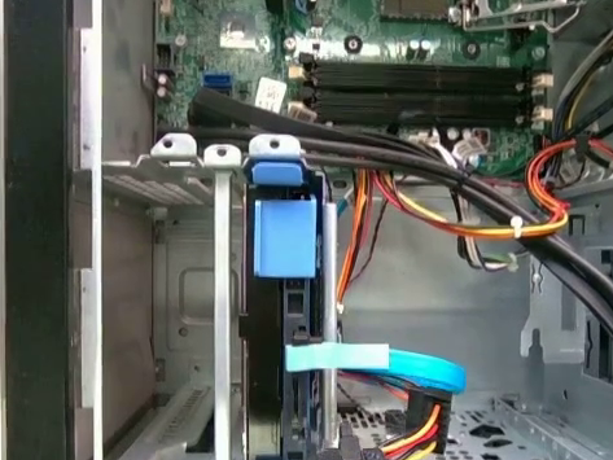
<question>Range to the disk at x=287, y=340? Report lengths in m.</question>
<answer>roughly 0.180 m</answer>
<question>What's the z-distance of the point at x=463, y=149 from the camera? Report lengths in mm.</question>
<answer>roughly 311 mm</answer>
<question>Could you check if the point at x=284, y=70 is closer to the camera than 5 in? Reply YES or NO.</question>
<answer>NO</answer>
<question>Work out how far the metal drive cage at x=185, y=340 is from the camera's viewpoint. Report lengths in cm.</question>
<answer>roughly 32.5 cm</answer>
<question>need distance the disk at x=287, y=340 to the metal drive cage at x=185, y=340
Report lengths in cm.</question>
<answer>roughly 16.4 cm</answer>
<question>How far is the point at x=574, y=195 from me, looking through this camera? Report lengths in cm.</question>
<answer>roughly 28.4 cm</answer>
